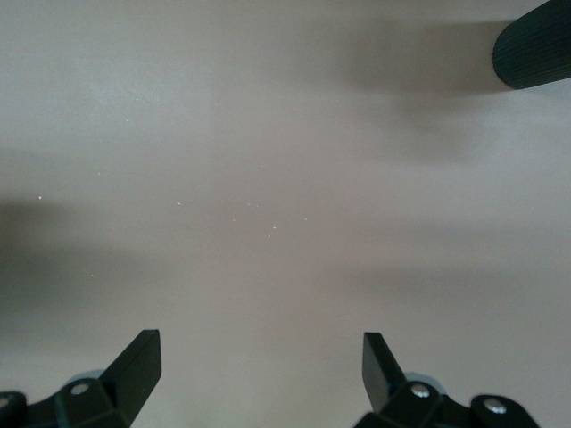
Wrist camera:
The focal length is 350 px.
Query: Give me the depth of the point at (535, 113). Measure in meters.
Result: 0.511
Query: Give me the depth of the point at (357, 85). Measure in meters.
Result: 0.506
Query: Give me the depth of the point at (68, 69). Measure in meters.
Result: 0.507
Query: Give me the depth of the point at (445, 193). Measure in meters.
Result: 0.535
Query: Give me the depth of the point at (558, 250). Measure in meters.
Result: 0.550
Query: Give me the depth of the point at (372, 354). Measure in meters.
Result: 0.129
Query: Give me the range from the camera to the point at (542, 66). Measure in meters.
Result: 0.405
Query: what is distance between the point at (445, 193) and the point at (357, 85)
Measure in meters.
Result: 0.216
